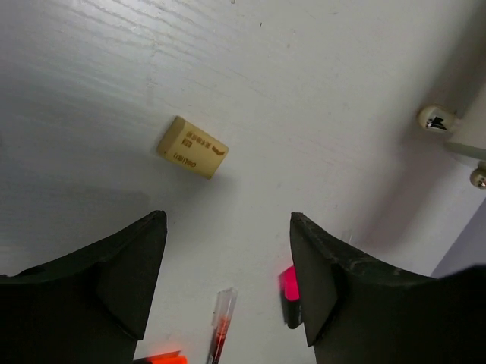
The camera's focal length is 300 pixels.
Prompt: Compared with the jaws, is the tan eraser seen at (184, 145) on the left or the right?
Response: left

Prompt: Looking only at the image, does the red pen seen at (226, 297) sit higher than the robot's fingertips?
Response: no

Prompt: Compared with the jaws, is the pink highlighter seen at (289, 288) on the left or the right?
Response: right

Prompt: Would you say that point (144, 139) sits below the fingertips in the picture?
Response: no

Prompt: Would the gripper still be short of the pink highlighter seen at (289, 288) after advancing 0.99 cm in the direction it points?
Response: yes

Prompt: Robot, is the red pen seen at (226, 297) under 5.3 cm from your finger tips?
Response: no

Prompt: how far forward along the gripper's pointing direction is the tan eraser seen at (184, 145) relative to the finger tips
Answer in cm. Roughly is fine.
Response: 3 cm

